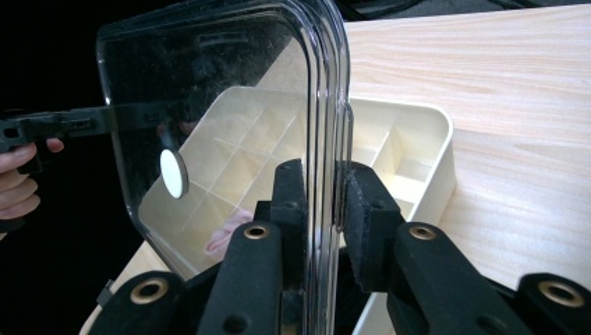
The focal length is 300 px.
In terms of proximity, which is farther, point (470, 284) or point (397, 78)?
point (397, 78)

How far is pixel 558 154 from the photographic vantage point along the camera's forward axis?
0.232m

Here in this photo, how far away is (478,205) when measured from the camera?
242 millimetres

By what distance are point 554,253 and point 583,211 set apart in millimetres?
36

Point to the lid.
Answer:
(223,91)

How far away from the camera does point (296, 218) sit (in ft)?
0.255

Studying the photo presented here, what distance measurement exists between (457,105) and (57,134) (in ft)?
1.240

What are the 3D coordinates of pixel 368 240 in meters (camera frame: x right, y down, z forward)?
(0.019, 0.019, 0.077)

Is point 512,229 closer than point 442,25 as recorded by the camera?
Yes

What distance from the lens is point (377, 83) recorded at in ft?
1.220

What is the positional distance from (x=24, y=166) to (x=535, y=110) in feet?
1.505

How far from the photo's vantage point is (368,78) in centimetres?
38.4

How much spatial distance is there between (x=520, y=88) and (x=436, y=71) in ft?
0.275

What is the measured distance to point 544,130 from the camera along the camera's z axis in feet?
0.807

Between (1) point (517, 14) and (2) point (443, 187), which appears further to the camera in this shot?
(1) point (517, 14)

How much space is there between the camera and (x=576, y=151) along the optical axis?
22.6 centimetres

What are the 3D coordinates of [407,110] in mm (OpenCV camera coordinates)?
(89, -44, 239)

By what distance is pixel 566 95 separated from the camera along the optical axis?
0.251 meters
